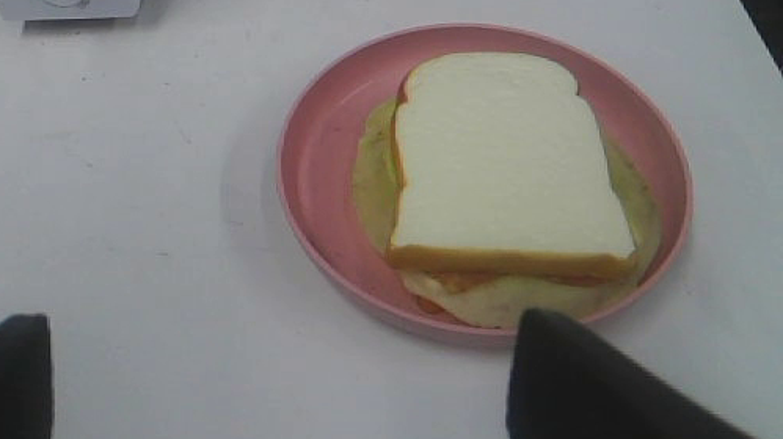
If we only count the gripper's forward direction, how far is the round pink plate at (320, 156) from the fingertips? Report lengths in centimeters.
It's 32.2 cm.
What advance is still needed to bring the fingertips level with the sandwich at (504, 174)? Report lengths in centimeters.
Roughly 24.8 cm ahead of the tips.
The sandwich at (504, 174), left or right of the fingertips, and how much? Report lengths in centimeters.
11.3 cm right, roughly.
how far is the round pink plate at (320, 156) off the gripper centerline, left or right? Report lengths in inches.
Roughly 1.2 in right for the round pink plate at (320, 156).
